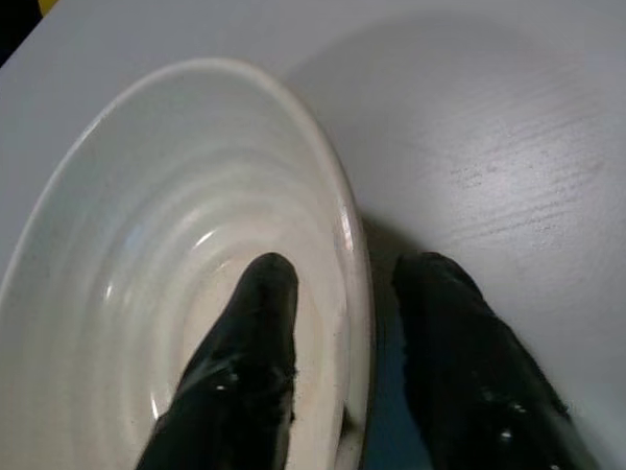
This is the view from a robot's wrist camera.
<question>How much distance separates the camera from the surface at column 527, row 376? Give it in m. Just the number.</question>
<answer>0.063</answer>
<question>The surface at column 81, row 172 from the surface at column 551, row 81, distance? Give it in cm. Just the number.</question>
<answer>16.3</answer>
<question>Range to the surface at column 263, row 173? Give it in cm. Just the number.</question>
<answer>14.3</answer>
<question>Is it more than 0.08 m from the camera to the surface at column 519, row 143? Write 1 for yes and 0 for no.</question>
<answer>1</answer>
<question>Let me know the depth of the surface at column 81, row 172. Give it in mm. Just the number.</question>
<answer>162</answer>
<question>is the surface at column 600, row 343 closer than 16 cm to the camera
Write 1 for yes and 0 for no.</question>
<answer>1</answer>
